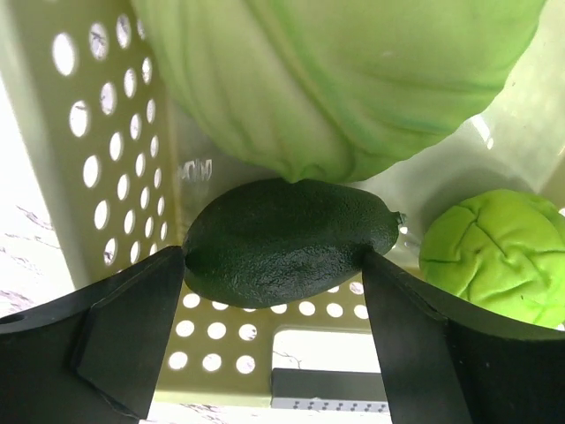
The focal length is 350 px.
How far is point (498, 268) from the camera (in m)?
0.14
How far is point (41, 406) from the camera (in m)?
0.07
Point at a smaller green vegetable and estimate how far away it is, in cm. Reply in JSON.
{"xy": [493, 251], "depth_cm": 14.0}
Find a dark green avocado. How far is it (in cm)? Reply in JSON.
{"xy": [275, 242], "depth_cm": 13.3}
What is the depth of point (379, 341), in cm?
12.0
